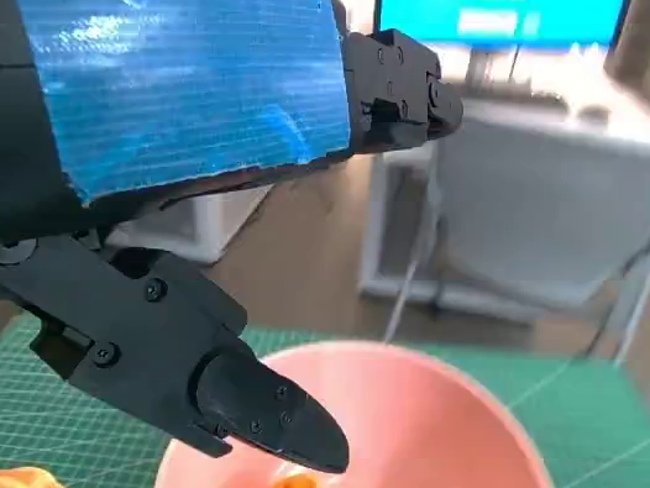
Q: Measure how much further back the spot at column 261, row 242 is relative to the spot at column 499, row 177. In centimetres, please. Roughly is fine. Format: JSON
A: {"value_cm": 104}
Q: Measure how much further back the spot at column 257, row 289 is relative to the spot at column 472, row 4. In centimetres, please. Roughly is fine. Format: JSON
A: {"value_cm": 66}
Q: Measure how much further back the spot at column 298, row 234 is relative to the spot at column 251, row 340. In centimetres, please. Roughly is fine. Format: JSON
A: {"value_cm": 157}
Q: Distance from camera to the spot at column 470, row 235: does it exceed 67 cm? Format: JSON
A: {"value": true}
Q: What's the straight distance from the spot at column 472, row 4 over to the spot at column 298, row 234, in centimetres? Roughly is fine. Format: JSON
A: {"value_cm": 121}
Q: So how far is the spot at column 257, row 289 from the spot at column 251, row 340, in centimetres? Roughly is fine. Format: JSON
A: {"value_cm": 122}
